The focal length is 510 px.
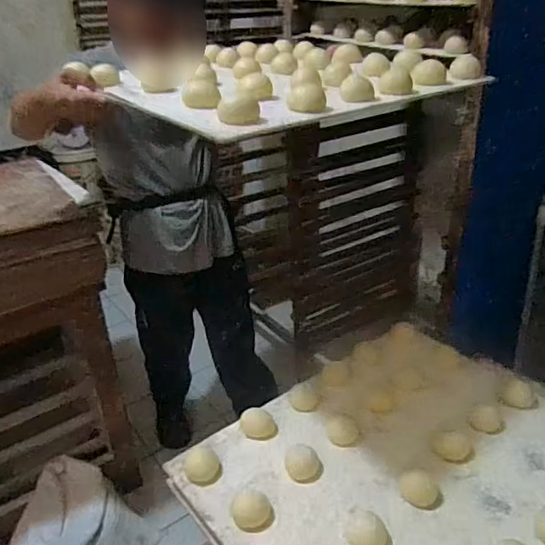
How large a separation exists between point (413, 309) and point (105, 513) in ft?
4.464

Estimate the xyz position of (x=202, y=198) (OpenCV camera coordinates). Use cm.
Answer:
(-19.6, -20.8, 144.5)

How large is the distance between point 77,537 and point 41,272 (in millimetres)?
710

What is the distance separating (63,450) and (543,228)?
1.512 metres

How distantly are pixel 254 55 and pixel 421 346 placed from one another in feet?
2.238

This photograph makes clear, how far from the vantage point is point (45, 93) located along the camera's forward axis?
32.45 inches

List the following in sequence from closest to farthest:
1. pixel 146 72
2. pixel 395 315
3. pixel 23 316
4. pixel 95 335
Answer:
1. pixel 146 72
2. pixel 23 316
3. pixel 95 335
4. pixel 395 315

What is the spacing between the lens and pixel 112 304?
161.2 centimetres

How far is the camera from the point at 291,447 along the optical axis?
0.795m

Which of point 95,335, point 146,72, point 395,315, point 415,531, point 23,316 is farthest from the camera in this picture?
point 395,315

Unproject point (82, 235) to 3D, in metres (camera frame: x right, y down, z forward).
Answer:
(-0.485, -0.094, 1.306)

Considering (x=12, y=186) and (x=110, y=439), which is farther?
(x=110, y=439)

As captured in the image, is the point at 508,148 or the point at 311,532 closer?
the point at 311,532

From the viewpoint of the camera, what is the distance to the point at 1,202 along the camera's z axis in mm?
1291

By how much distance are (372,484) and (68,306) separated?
97.7 centimetres

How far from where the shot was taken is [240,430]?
834 millimetres

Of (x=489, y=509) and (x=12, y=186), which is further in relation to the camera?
(x=12, y=186)

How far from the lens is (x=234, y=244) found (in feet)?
5.070

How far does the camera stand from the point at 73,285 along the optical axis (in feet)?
4.489

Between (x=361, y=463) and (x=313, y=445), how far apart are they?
0.255ft

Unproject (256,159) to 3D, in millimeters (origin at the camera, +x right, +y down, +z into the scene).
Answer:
(-93, -635, 2888)

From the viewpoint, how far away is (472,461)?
77.0 cm

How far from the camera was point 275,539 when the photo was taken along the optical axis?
2.193 feet
